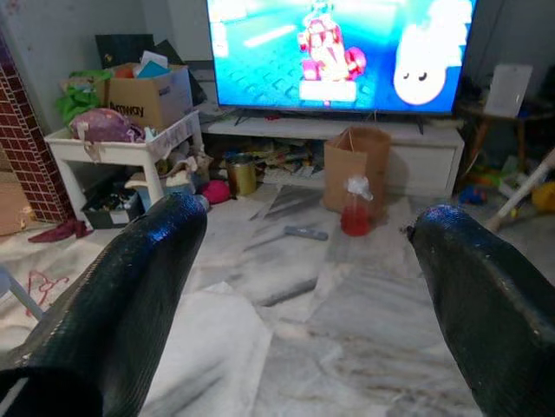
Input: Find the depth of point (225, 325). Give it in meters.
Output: I'd estimate 1.049 meters.
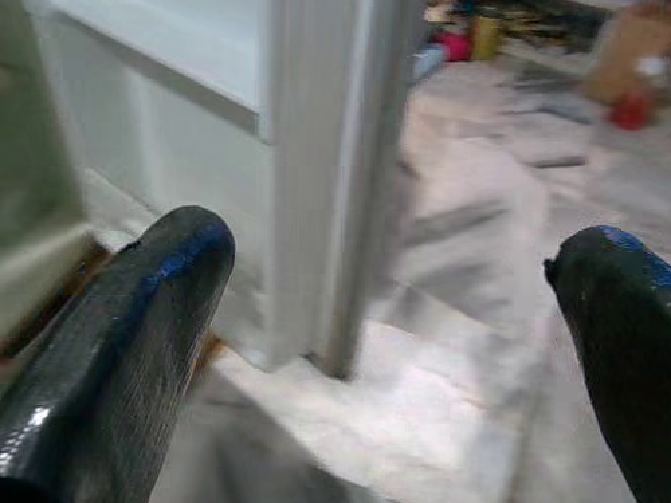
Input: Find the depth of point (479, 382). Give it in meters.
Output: I'd estimate 1.000 meters.
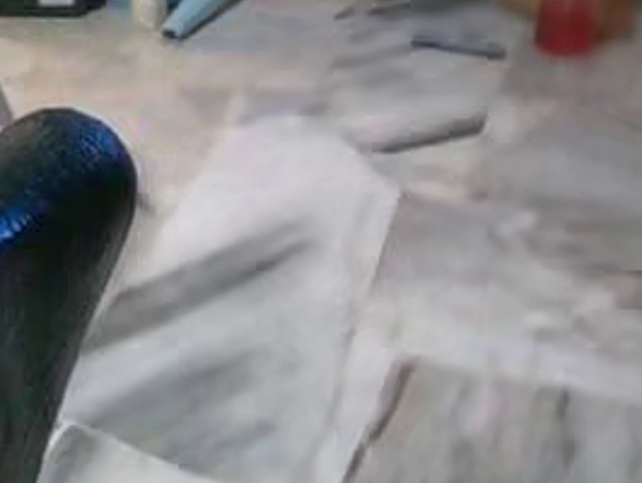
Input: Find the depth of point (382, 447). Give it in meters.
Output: I'd estimate 1.075 meters.
